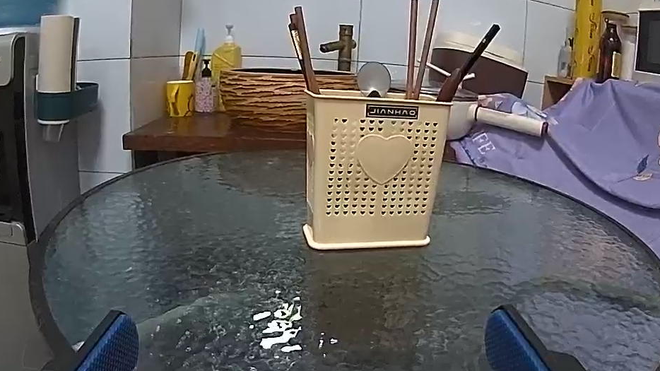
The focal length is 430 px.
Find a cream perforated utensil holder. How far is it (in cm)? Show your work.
Position in the image: (369, 170)
Edges: (306, 169), (438, 172)
Apparent span = sqrt((438 - 306)^2 + (172 - 169)^2) = 132 px
Physical span ≈ 13.6 cm
Depth = focal length * physical span / apparent span = 430 * 13.6 / 132 = 44.3 cm
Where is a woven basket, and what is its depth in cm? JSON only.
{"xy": [265, 96], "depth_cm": 98.8}
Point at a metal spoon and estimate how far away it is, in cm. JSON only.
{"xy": [374, 78], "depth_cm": 44.7}
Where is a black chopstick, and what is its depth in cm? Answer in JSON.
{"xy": [477, 54], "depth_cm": 40.0}
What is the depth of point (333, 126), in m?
0.399
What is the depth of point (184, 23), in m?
1.329
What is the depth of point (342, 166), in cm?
41.4
